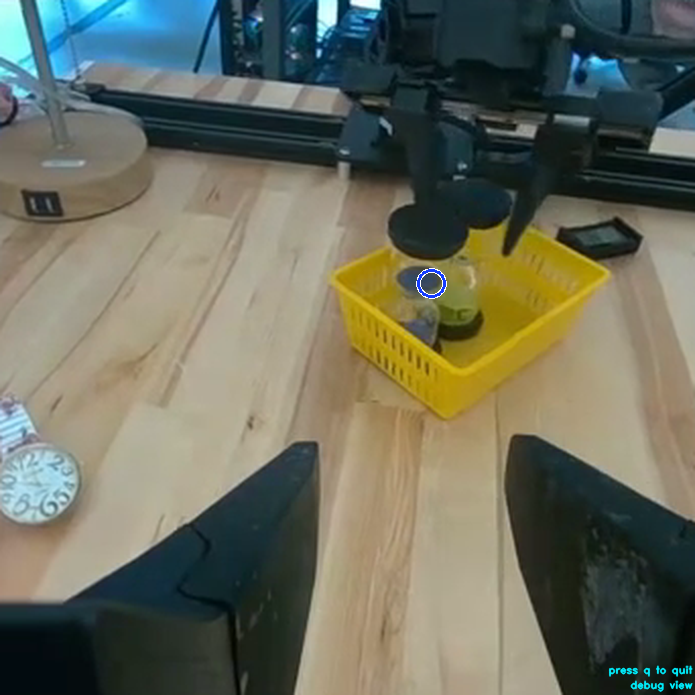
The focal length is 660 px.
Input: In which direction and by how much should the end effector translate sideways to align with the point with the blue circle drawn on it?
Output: Right: 3.1 centimetres
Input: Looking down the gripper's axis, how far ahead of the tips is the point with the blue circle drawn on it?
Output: 28.2 centimetres
